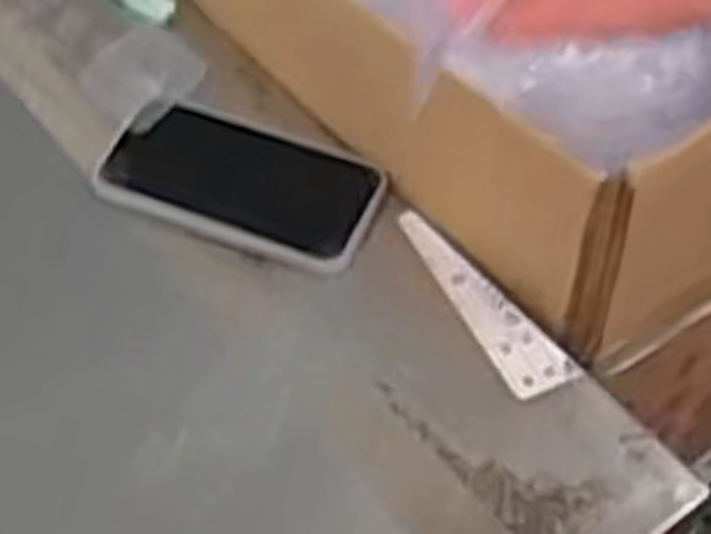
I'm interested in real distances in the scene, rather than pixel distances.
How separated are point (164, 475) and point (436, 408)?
0.442ft

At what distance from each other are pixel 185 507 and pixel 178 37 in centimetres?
29.6

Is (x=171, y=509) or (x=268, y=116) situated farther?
(x=268, y=116)

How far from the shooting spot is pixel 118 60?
0.792m

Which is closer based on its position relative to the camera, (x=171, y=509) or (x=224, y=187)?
(x=171, y=509)

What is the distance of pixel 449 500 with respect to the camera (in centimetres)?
64.5

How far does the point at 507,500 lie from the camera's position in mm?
644

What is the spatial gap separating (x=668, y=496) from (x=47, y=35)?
444 mm

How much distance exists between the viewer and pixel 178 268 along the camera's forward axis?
2.362 feet

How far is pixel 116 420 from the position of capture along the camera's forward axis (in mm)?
719

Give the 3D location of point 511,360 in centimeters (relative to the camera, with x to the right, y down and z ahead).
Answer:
(7.8, 4.7, 69.0)

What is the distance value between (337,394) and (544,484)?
0.108m

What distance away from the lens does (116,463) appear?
705mm

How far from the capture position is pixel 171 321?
2.319 feet

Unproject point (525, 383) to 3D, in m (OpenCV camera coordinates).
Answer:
(0.084, 0.057, 0.681)

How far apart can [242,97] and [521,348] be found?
22.2 cm

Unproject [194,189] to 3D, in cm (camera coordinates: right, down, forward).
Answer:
(-8.5, -4.0, 73.9)

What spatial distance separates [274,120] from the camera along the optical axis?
2.551 ft

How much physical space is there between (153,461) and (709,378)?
1.231 feet

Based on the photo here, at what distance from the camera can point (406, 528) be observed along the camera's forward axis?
2.092ft
